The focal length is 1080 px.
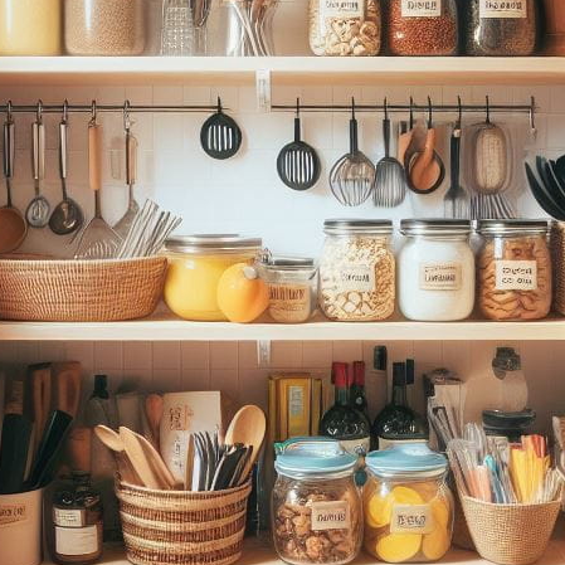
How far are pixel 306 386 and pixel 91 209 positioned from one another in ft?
2.09

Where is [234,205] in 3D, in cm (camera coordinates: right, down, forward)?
(-11, -18, 248)

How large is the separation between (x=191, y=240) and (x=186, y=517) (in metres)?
0.55

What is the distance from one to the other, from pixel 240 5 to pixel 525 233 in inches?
29.3

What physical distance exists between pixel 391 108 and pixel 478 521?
0.92 m

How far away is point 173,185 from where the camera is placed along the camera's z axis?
248 centimetres

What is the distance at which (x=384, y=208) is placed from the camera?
2.47m

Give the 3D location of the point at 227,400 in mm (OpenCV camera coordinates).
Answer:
(-124, 260, 2425)

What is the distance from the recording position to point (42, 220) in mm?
2457

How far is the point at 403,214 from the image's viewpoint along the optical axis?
2495mm

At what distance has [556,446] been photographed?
2.44 metres

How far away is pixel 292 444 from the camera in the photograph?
224 centimetres

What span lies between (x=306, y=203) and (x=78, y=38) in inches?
25.8

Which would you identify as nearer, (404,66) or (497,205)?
(404,66)

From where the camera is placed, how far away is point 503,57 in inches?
84.6

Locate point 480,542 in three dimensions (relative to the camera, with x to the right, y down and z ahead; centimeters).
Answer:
(39, 52, 223)

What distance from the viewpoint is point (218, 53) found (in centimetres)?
228

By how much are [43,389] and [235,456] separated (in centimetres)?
49

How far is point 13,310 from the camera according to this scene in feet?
7.21

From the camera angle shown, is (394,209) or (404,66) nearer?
(404,66)
